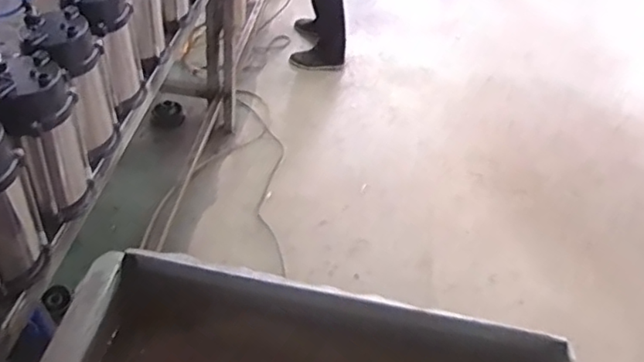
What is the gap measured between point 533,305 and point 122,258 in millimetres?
1384

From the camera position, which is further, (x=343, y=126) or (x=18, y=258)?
(x=343, y=126)

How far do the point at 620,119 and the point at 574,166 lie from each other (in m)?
0.433

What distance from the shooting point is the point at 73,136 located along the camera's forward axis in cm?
91.3

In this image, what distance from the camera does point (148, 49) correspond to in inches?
49.07

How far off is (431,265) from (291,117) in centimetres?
84.1

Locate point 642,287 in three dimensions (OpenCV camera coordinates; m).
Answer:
(1.003, 0.331, 2.022)

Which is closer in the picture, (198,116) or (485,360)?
(485,360)

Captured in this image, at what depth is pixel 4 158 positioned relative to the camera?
2.442 ft

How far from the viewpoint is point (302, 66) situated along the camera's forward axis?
2638 mm

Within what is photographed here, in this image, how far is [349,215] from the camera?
2093 mm

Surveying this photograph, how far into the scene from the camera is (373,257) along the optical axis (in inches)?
78.85

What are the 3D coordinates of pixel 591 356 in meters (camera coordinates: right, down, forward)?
(0.766, 0.500, 1.836)

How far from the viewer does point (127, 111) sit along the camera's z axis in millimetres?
1172

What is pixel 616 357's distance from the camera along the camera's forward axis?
1.851m

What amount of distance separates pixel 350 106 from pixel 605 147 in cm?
99.7

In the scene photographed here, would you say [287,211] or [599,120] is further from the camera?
[599,120]

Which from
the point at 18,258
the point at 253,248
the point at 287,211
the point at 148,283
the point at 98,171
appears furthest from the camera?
the point at 287,211

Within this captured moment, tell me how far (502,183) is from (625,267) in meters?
0.464

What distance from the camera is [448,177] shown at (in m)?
2.238

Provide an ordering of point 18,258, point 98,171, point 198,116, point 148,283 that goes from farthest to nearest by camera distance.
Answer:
point 198,116 > point 98,171 > point 148,283 > point 18,258

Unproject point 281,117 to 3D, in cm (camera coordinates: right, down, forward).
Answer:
(-16.6, -25.9, 243.4)

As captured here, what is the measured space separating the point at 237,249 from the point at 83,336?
936 mm
